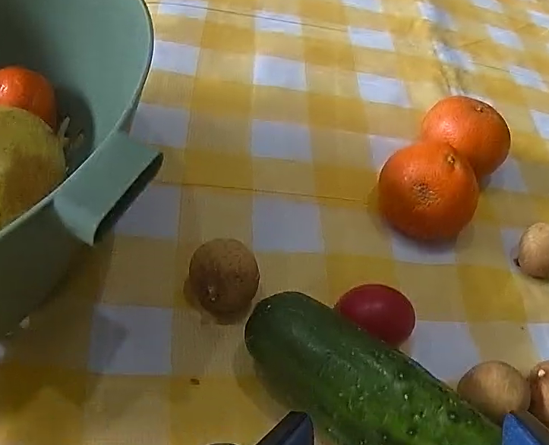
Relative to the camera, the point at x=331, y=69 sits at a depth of 32.8 cm.
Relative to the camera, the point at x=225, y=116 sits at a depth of 28.3 cm.
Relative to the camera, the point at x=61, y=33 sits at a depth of 23.2 cm.
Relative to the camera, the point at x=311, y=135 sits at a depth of 28.7 cm.
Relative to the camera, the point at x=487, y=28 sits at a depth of 41.9 cm.
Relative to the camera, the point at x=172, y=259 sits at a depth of 22.4 cm.
